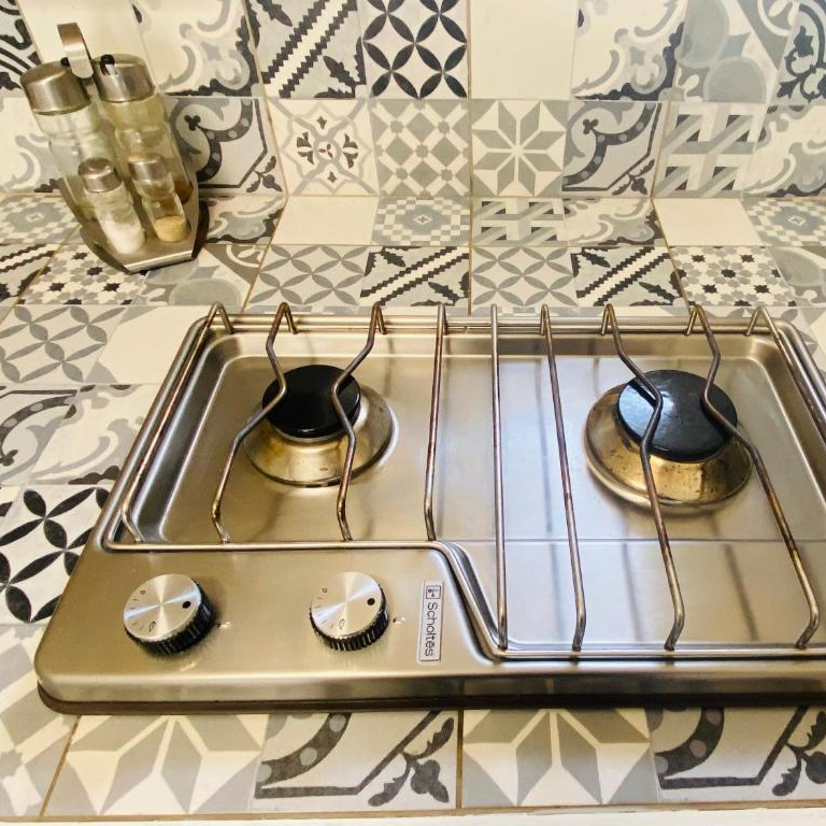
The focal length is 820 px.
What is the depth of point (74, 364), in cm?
61.3
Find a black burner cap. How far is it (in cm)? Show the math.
Location: (677, 415)
Edge pixels: (620, 397), (727, 433)
Size in the image = √((727 − 620)² + (433 − 397)²) = 113 px
Actual size ≈ 7.2 cm
Depth = focal length × actual size / size in the image = 820 × 7.2 / 113 = 52.2 cm
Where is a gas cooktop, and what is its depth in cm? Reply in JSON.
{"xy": [493, 523], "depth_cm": 50.7}
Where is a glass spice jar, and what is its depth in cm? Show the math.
Location: (112, 204)
Edge pixels: (89, 157), (133, 251)
Size in the image = √((133 − 89)² + (251 − 157)²) = 104 px
Actual size ≈ 8.4 cm
Depth = focal length × actual size / size in the image = 820 × 8.4 / 104 = 66.2 cm
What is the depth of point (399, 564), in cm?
46.5
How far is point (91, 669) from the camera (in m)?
0.42
